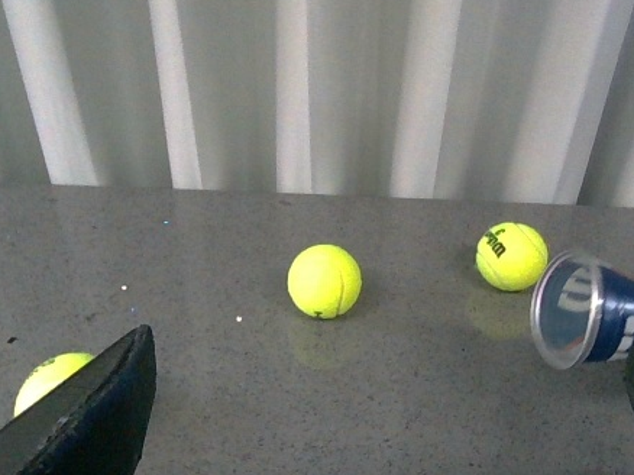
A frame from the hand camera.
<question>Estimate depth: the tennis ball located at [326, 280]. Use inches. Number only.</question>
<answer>20.0</answer>
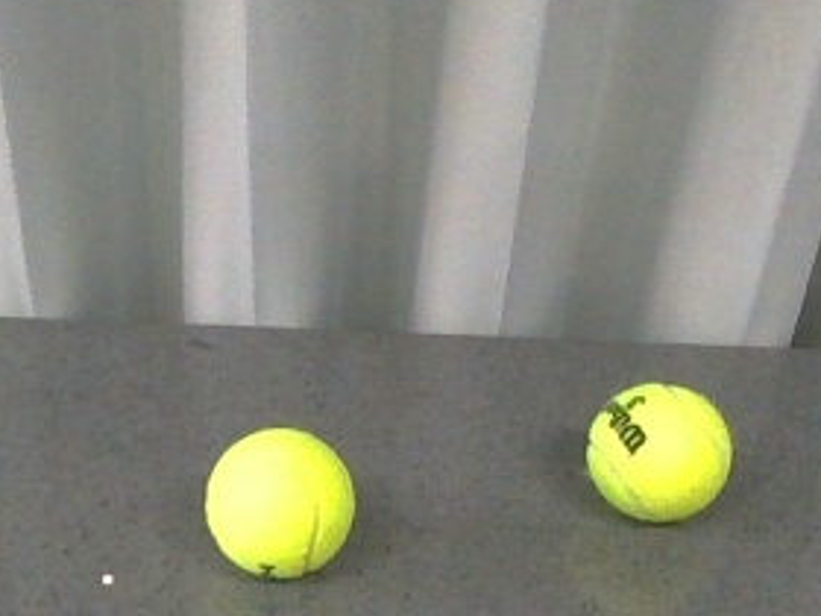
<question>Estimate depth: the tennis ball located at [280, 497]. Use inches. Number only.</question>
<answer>20.0</answer>
